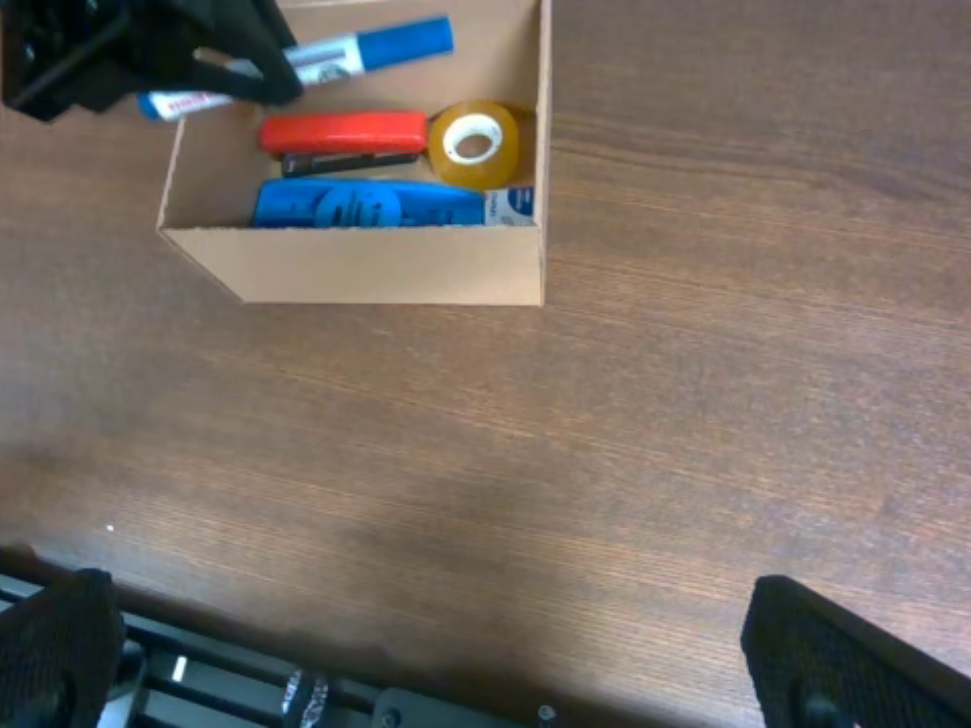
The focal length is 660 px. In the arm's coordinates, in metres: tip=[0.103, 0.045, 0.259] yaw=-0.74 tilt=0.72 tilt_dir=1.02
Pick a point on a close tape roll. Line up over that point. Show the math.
Close tape roll: at (470, 168)
Spot straight below the gripper: (517, 563)
Offset right in the image ≈ -0.021 m
Offset up in the image ≈ 0.232 m
Image right, in the arm's axes = (cos(yaw), sin(yaw)) = (cos(-0.74), sin(-0.74)) = (0.738, -0.674)
Image up, in the arm's axes = (-sin(yaw), cos(yaw)) = (0.674, 0.738)
Move = offset right * image right + offset up * image up = -0.021 * (0.738, -0.674) + 0.232 * (0.674, 0.738) = (0.141, 0.185) m
New position = tip + move = (0.103, 0.045) + (0.141, 0.185) = (0.244, 0.230) m
Distance to move = sqrt(0.141^2 + 0.185^2) = 0.233 m
Lined up before moving (within 0.02 m)? 0.233 >= 0.02, so no
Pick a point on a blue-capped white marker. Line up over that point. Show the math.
Blue-capped white marker: at (352, 53)
Spot straight below the gripper: (517, 563)
Offset right in the image ≈ -0.057 m
Offset up in the image ≈ 0.211 m
Image right, in the arm's axes = (cos(yaw), sin(yaw)) = (cos(-0.74), sin(-0.74)) = (0.738, -0.674)
Image up, in the arm's axes = (-sin(yaw), cos(yaw)) = (0.674, 0.738)
Move = offset right * image right + offset up * image up = -0.057 * (0.738, -0.674) + 0.211 * (0.674, 0.738) = (0.100, 0.194) m
New position = tip + move = (0.103, 0.045) + (0.100, 0.194) = (0.203, 0.239) m
Distance to move = sqrt(0.100^2 + 0.194^2) = 0.218 m
Lined up before moving (within 0.02 m)? 0.218 >= 0.02, so no
